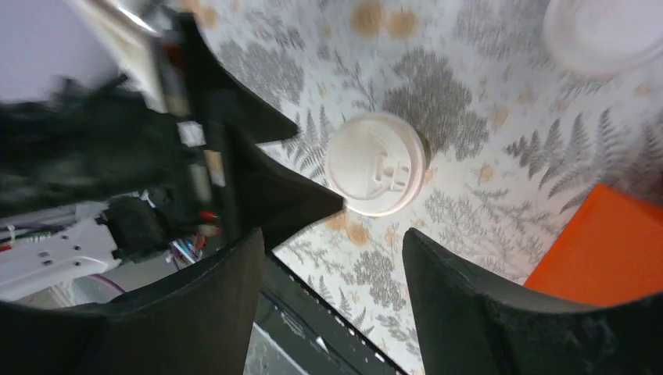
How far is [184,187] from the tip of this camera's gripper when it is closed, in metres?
0.088

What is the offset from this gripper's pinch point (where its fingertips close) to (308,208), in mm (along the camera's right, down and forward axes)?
(-15, -7, 60)

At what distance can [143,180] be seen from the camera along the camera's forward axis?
175 millimetres

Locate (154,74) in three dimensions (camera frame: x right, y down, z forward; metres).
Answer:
(-0.077, -0.050, 0.142)

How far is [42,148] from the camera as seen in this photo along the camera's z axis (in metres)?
0.151

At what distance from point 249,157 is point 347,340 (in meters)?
0.396

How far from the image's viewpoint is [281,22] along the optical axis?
425mm

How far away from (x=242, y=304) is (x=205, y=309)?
0.106 feet

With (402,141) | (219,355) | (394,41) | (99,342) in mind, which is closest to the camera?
(99,342)

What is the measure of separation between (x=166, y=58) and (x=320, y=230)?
33.1 cm

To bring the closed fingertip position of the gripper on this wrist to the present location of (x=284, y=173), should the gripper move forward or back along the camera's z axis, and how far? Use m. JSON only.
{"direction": "forward", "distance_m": 0.032}

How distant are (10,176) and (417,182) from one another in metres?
0.245

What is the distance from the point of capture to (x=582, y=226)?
305 millimetres

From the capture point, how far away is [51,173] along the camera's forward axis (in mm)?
155

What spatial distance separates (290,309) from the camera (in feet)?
1.683

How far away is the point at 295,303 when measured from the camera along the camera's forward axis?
0.506 metres

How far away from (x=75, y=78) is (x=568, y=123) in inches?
28.94

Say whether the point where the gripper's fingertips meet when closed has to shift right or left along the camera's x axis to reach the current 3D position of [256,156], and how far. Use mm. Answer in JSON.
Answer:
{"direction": "left", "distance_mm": 36}

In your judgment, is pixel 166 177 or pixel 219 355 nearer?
pixel 219 355

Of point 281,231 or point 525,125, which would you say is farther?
point 525,125

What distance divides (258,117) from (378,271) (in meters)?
0.261

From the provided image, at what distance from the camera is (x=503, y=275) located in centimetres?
36.7

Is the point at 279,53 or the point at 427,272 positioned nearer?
the point at 427,272

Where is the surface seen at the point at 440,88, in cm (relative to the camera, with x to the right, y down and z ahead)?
(11.2, -10.9, 35.8)

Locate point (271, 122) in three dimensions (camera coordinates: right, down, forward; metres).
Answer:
(-0.051, -0.056, 0.272)

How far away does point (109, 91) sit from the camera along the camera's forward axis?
168mm

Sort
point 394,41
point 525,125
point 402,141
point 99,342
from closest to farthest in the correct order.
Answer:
point 99,342, point 402,141, point 525,125, point 394,41
